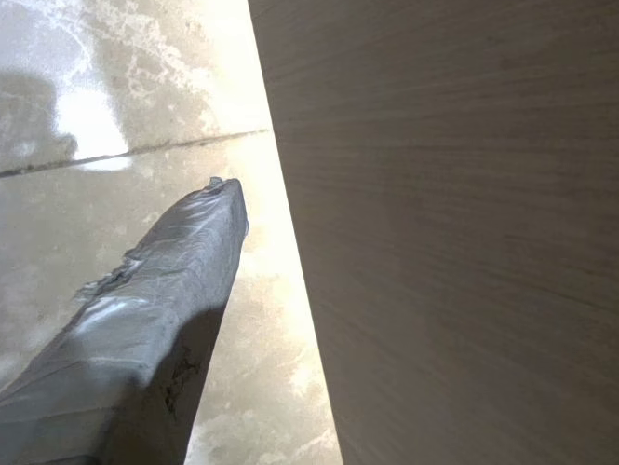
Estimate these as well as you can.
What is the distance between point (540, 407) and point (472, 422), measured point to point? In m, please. About 0.041 m.
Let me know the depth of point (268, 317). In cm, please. The depth is 57.2 cm.
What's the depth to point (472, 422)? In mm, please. Estimated at 201 mm.
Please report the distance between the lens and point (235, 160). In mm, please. 545 mm.
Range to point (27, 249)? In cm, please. Around 50.1 cm.
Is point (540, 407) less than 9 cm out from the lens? No.
